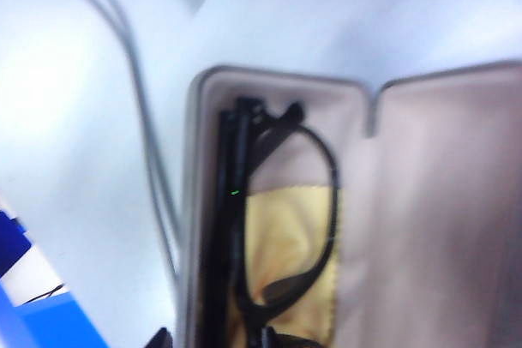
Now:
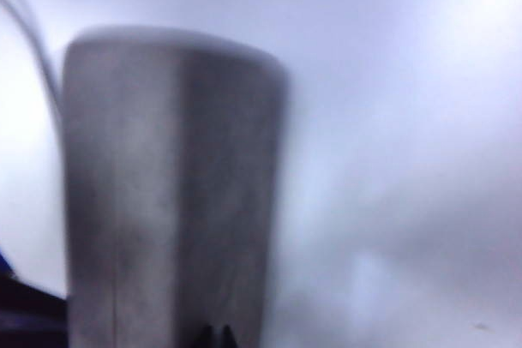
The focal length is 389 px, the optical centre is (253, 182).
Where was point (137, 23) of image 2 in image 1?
[240, 49]
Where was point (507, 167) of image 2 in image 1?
out of view
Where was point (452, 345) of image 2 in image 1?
out of view
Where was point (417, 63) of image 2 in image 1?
out of view
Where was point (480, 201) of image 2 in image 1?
out of view
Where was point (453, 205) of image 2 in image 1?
out of view
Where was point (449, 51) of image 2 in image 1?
out of view
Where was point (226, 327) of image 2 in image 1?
on the gripper
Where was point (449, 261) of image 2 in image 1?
out of view
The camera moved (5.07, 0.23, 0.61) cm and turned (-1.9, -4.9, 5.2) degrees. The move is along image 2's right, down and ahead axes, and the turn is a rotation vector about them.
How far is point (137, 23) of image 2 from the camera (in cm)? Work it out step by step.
In image 1: (240, 49)
Lens distortion: small
With the camera's turn undone = (240, 49) rotated by (1.9, 4.9, -5.2) degrees = (261, 35)
Disparity in x = 261 − 137 = 124 px
Pixels from centre = 261 − 253 = 8 px
Depth = (focal length × move right − pixels from centre × move ahead) ÷ disparity = (389 × 5.07 − 8 × 0.61) ÷ 124 = (1972.23 − 4.88) ÷ 124 = 1967.35 ÷ 124 = 15.9 cm
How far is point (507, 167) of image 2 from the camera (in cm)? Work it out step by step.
In image 1: out of view, so can't triangulate
Estimated depth ≈ 10.0 cm
